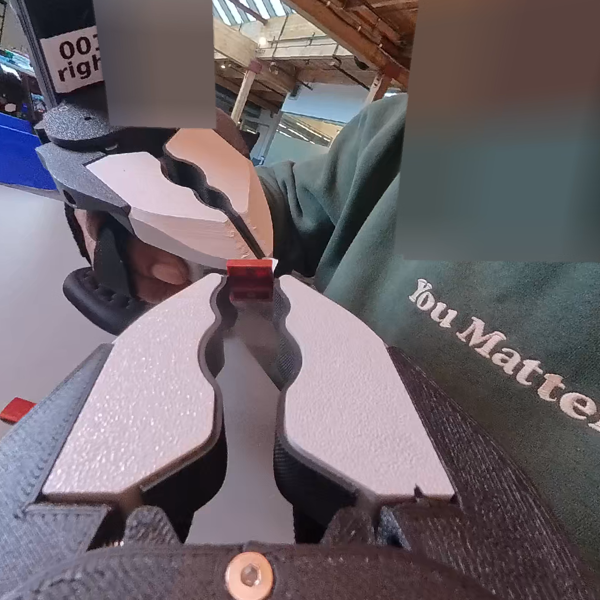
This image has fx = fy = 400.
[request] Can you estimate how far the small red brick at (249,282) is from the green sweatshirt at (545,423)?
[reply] 164mm
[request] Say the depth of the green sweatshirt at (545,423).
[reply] 204mm
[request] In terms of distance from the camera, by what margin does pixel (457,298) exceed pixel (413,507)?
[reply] 193mm
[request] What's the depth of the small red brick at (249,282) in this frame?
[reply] 137mm
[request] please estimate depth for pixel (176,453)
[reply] 67mm
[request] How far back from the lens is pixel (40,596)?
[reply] 43mm
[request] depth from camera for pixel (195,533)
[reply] 197mm
